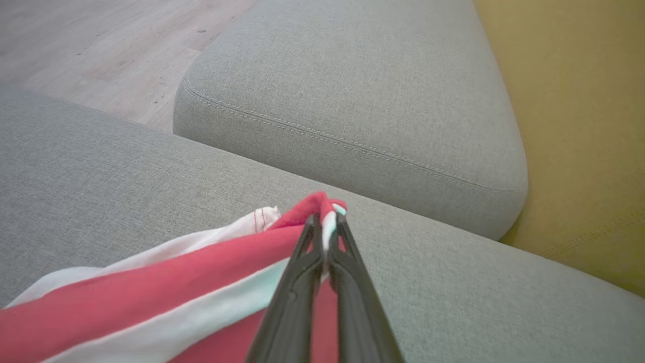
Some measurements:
Pixel <464, 324> is at a depth of 0.180 meters.
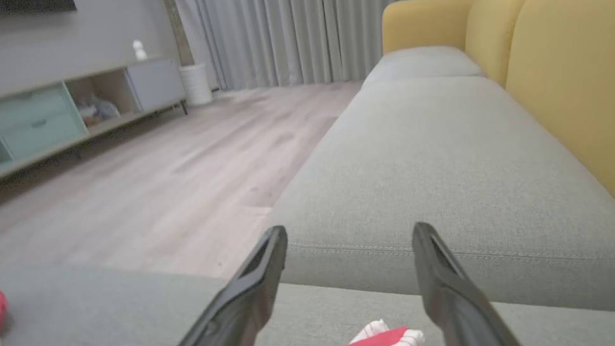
Pixel <142, 195> is at a depth of 1.561 meters.
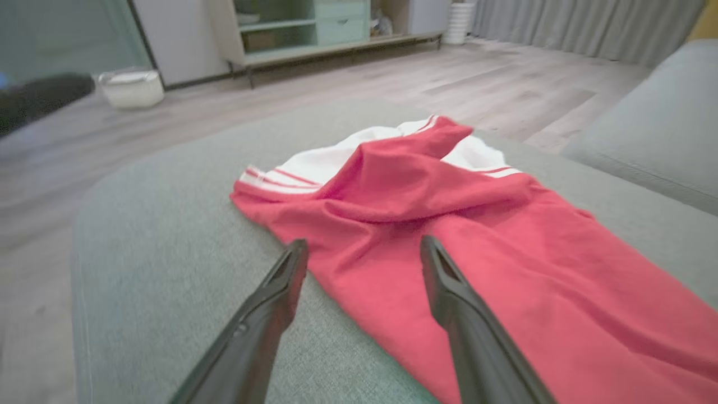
Pixel <462, 78> is at a depth of 1.938 meters.
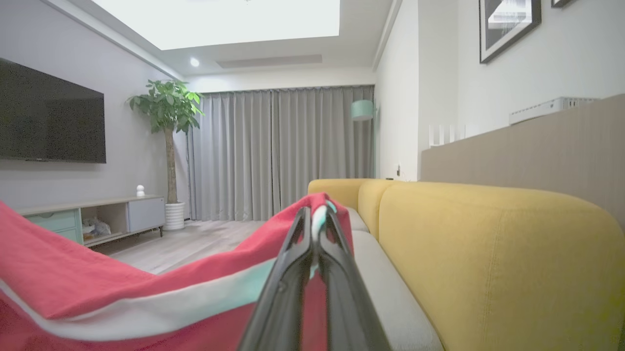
Pixel <448, 50> is at a depth of 1.684 meters.
